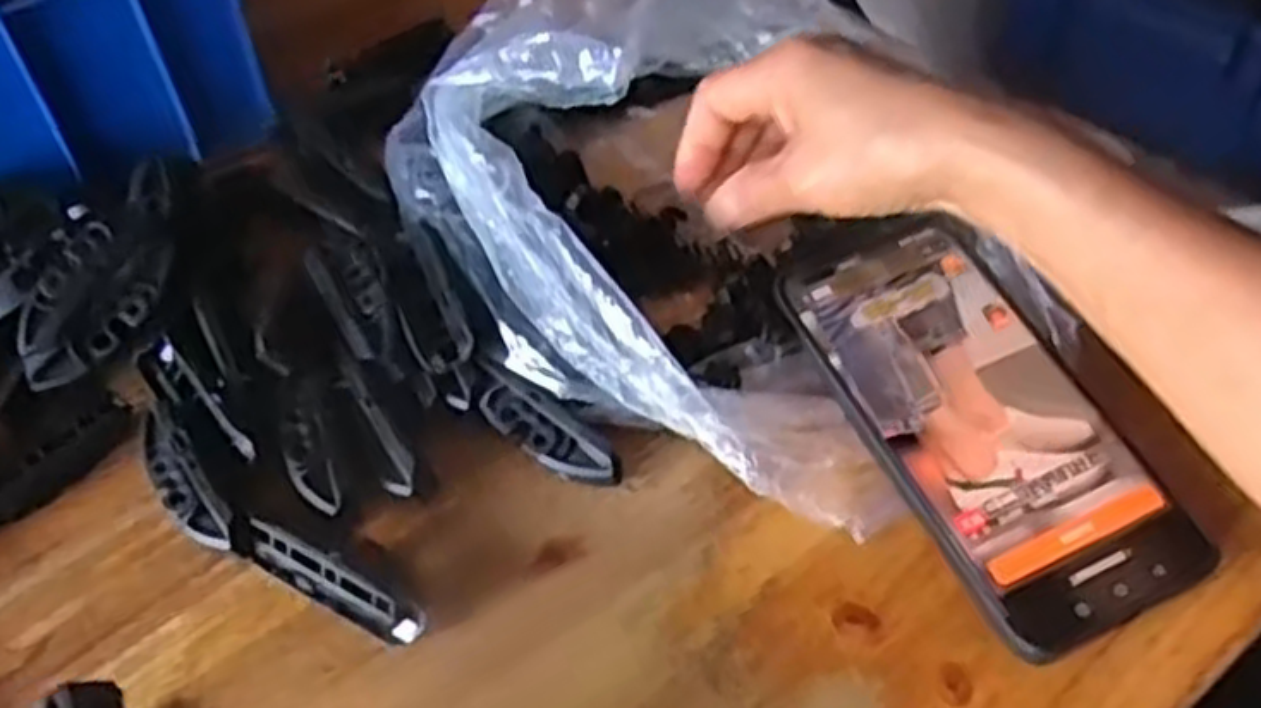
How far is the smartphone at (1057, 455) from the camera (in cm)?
40.6
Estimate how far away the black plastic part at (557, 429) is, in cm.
41.3
